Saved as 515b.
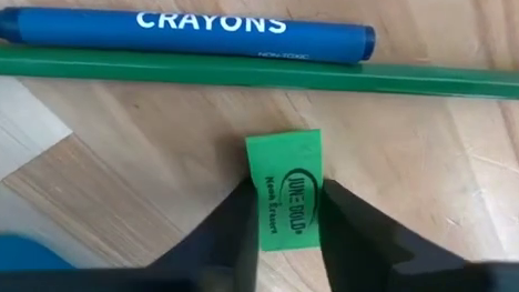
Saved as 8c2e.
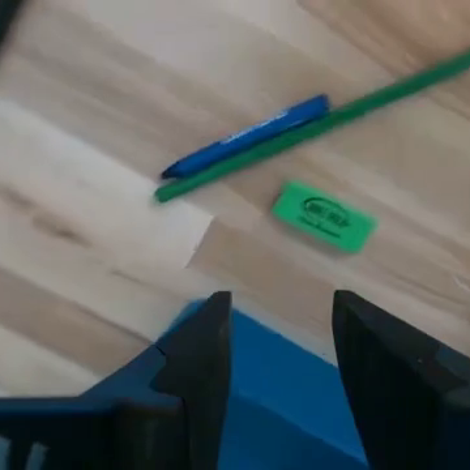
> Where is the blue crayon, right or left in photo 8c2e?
right
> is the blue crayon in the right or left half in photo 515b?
left
